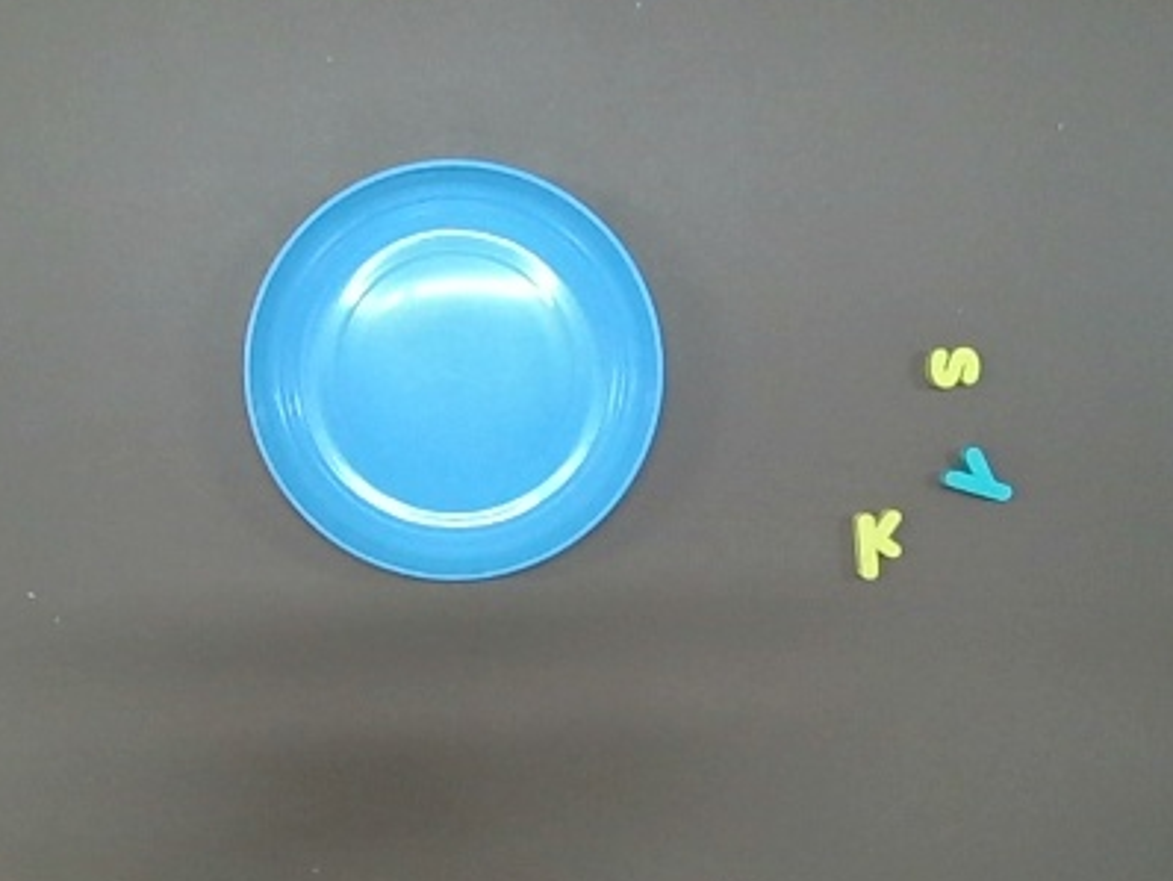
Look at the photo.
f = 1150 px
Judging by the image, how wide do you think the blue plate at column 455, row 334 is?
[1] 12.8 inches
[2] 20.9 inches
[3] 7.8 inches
[3]

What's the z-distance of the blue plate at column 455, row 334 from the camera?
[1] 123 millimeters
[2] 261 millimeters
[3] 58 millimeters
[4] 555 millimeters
[4]

